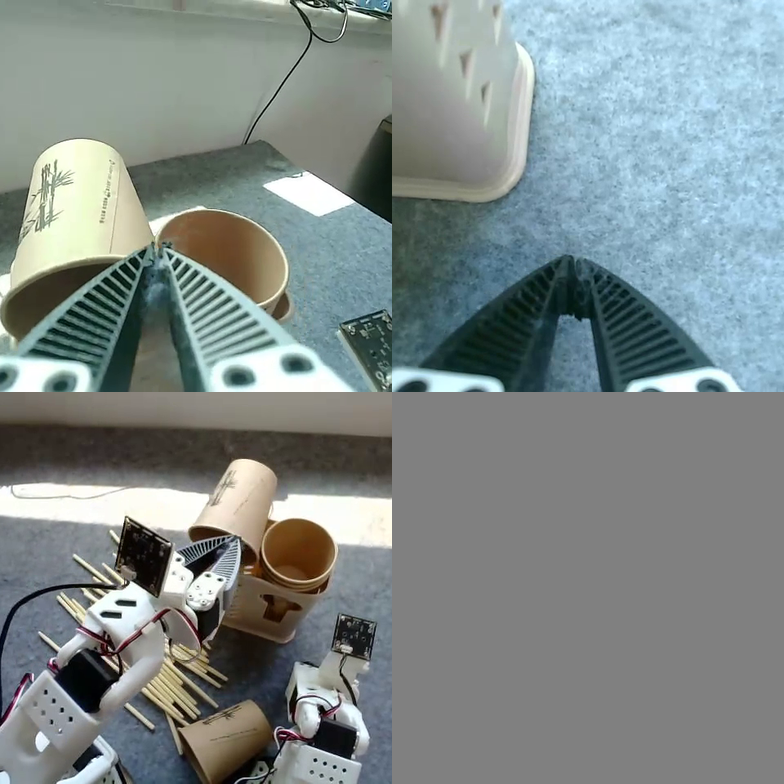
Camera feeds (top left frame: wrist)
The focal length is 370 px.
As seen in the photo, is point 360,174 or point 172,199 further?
point 360,174

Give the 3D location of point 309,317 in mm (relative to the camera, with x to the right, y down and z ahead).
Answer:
(126, 136, 423)

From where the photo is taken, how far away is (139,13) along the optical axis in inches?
17.92

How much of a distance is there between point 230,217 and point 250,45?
0.468 meters

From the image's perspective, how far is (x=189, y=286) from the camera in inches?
4.33

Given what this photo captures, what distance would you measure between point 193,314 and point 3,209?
16.90 inches

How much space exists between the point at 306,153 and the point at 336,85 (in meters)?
0.180

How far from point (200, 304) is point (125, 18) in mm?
434

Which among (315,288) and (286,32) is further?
(286,32)

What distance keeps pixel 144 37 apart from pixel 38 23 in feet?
0.458

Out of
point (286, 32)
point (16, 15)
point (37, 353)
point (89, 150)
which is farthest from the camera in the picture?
point (286, 32)

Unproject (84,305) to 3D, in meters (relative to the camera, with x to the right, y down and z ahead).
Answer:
(-0.030, 0.030, 0.099)

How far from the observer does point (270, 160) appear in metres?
0.736

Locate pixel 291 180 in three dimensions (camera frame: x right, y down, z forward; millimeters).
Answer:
(173, -28, 684)

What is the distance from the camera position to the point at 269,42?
2.105 ft

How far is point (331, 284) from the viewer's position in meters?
0.476

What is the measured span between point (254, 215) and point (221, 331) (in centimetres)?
48.0

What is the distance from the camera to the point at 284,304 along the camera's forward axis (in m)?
0.215

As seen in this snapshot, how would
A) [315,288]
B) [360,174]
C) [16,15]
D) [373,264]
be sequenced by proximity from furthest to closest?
[360,174], [373,264], [315,288], [16,15]

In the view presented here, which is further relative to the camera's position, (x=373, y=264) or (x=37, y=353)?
(x=373, y=264)

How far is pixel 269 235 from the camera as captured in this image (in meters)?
0.225

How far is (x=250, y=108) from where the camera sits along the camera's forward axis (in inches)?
28.26

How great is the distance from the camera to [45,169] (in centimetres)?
17.6
